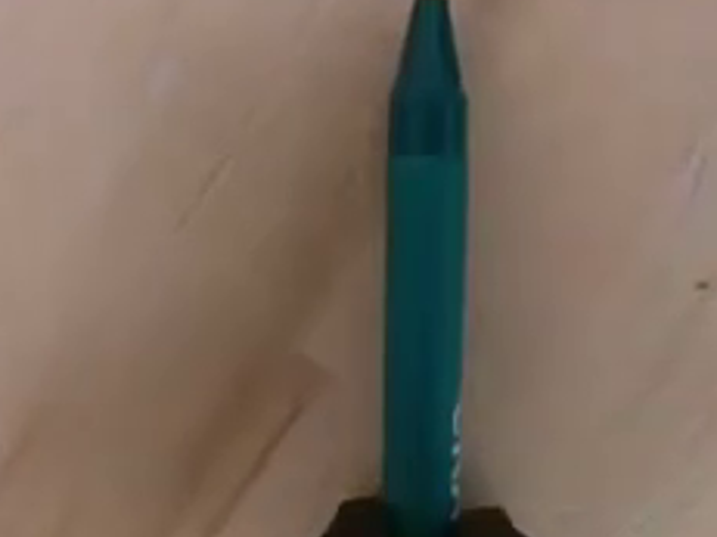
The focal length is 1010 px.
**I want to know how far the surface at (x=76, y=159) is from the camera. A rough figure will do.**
Roughly 0.09 metres.

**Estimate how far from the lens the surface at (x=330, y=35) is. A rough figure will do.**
Roughly 0.09 metres.

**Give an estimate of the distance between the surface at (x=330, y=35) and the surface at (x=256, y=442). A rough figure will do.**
Roughly 0.04 metres.

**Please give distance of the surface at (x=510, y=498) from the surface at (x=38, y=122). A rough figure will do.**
Roughly 0.05 metres.

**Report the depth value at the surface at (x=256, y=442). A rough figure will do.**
Roughly 0.09 metres.

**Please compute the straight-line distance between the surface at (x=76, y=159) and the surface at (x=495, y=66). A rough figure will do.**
Roughly 0.04 metres.

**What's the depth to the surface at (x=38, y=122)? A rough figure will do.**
Roughly 0.09 metres.

